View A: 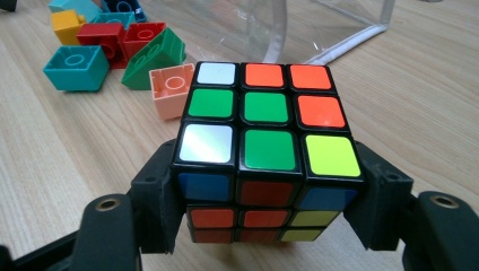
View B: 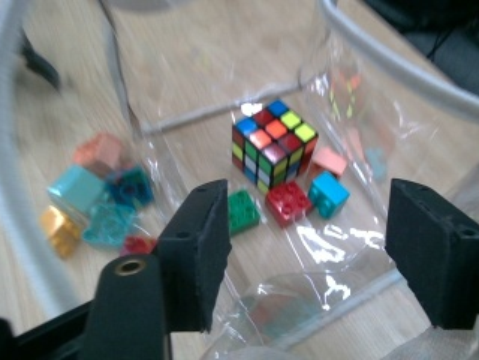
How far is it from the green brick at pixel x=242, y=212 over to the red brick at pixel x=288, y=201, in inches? About 1.7 inches
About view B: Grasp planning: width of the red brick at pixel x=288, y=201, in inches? About 1.3 inches
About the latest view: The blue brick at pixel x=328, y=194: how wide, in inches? About 1.4 inches
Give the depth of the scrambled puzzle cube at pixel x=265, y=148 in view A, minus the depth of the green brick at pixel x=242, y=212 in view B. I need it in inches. -8.3 inches
